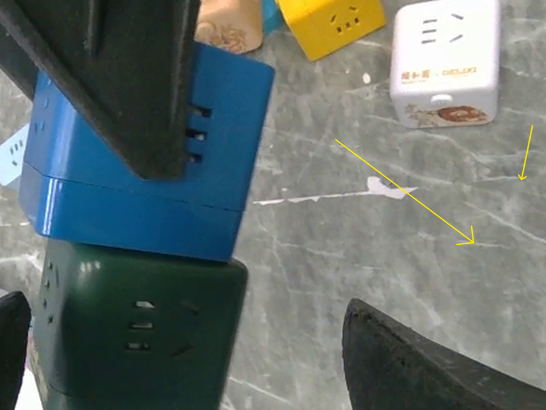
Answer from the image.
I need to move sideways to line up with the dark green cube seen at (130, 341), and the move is 15 mm to the left.
